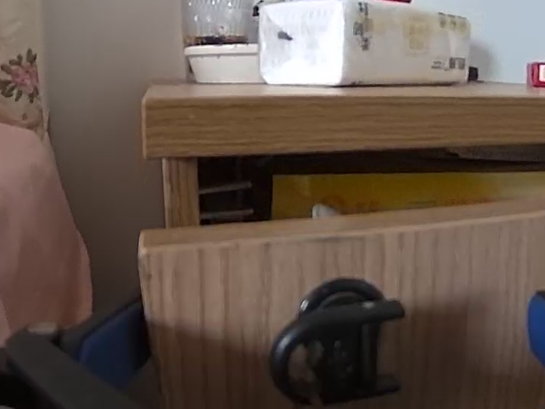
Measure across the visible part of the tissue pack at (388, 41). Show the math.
True size ≈ 16.0 cm
Opposite edges: (259, 41), (469, 41)
Size in the image = 469 − 259 = 210 px
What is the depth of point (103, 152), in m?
0.63
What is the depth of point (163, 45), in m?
0.64
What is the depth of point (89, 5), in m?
0.60
